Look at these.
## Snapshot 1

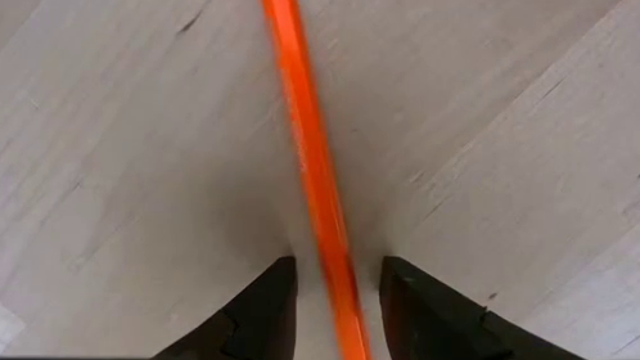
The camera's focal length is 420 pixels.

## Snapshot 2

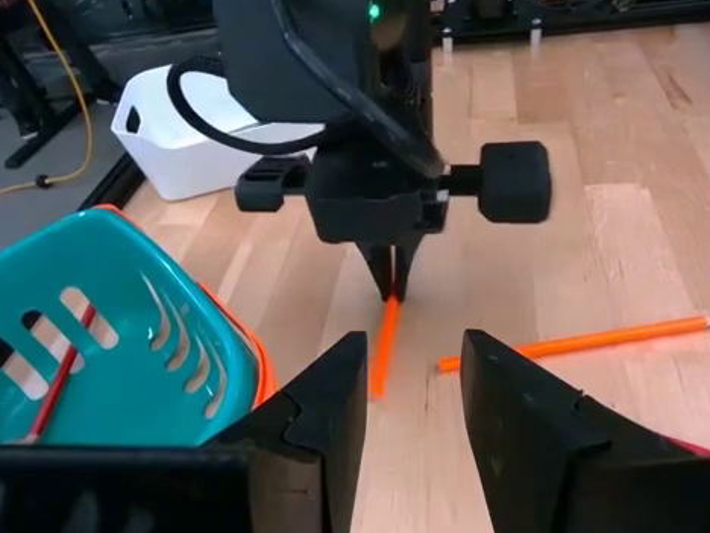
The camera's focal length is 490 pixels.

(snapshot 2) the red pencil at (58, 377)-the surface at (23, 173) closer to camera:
The red pencil at (58, 377)
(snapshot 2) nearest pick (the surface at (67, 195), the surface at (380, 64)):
The surface at (380, 64)
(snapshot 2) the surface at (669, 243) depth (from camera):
33.6 centimetres
